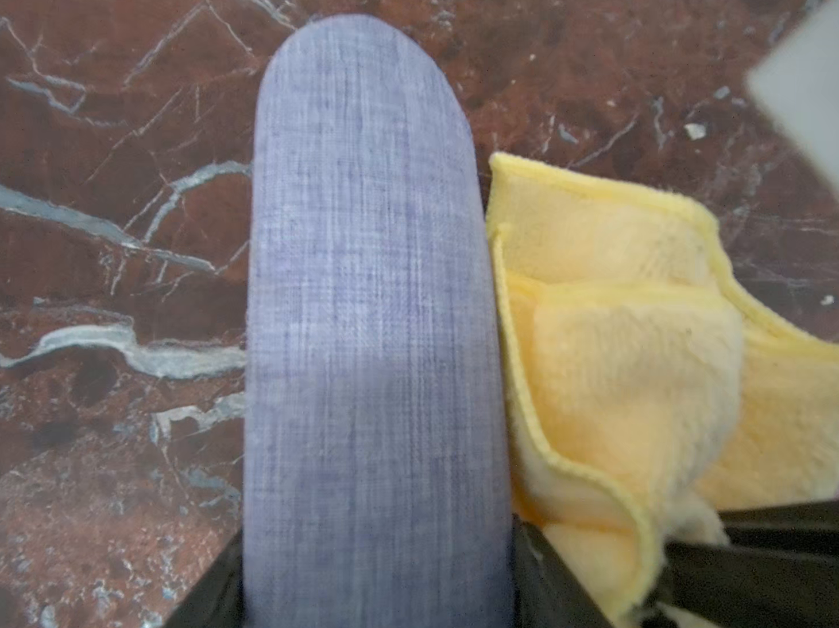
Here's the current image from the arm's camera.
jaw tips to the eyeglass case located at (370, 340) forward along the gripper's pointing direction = 0.6 centimetres
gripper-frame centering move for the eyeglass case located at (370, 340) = 0.4 centimetres left and 5.0 centimetres up
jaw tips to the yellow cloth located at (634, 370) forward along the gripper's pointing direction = 1.0 centimetres
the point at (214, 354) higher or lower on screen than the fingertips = higher
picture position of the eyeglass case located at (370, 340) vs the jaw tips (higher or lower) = higher
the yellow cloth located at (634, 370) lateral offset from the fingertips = 5.4 centimetres right
